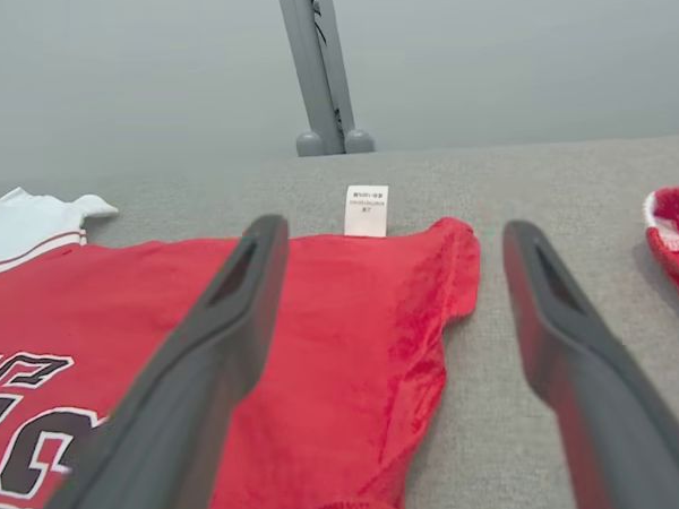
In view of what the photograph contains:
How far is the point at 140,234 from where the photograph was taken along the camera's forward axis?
40.1 centimetres

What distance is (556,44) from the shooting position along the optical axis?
61.1 centimetres

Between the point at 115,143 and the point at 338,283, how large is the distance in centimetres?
67.9

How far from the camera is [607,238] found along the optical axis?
304 millimetres

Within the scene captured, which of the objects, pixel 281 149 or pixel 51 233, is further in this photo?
pixel 281 149

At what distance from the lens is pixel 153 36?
731mm

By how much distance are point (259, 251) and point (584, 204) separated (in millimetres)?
293

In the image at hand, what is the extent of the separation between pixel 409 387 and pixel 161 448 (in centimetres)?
16.9

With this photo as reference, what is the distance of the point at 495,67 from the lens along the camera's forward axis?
2.124 ft

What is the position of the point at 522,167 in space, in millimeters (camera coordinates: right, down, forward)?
(133, -63, 388)

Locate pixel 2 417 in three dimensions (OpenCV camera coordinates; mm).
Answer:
(-155, 75, 281)

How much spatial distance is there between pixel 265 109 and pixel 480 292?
55.2 cm

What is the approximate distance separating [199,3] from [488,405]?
2.073ft

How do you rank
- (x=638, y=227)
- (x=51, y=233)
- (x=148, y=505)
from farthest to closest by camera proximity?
(x=51, y=233) > (x=638, y=227) > (x=148, y=505)

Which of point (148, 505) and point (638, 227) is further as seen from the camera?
point (638, 227)

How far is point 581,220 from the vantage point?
321 mm

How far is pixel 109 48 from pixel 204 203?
454 mm

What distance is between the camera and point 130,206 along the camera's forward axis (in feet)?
1.46

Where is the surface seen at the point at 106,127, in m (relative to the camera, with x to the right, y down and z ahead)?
(-0.339, -0.189, 0.843)

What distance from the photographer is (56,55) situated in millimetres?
786

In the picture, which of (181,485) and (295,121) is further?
(295,121)

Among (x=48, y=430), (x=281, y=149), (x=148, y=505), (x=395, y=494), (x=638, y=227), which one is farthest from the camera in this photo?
(x=281, y=149)

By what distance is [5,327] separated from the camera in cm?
33.8
